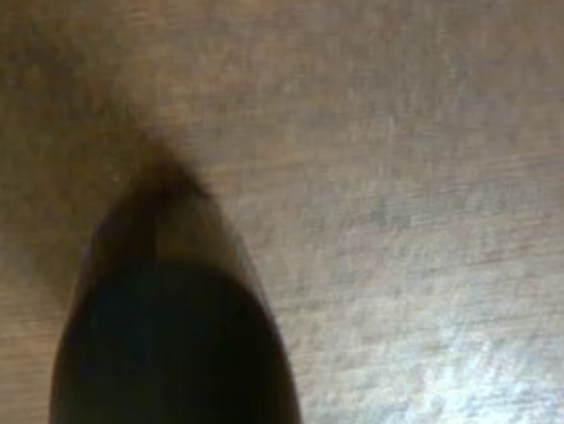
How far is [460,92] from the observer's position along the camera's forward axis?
0.15 m

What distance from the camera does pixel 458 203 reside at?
15.8 cm

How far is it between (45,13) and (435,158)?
85mm

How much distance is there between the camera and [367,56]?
5.75 inches

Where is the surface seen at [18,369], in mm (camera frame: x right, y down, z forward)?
(-60, 36, 149)

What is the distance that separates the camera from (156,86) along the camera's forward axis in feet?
0.46

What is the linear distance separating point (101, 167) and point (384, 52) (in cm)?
6.2

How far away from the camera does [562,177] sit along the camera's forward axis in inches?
6.31

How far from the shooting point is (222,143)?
14.5cm

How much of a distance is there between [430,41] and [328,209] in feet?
0.13

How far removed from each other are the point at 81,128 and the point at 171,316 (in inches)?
2.46

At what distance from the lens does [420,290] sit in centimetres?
16.1

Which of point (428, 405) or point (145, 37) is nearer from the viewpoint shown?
point (145, 37)

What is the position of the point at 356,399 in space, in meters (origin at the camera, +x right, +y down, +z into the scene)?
(0.017, 0.044, 0.166)

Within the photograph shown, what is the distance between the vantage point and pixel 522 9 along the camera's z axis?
0.15m

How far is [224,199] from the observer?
0.15m

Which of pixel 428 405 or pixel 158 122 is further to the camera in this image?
pixel 428 405

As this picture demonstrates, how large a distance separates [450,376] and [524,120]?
6.0 centimetres

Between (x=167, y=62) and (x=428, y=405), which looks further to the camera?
(x=428, y=405)

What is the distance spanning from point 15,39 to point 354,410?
0.11m

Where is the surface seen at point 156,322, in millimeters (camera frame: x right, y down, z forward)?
(-17, 15, 90)
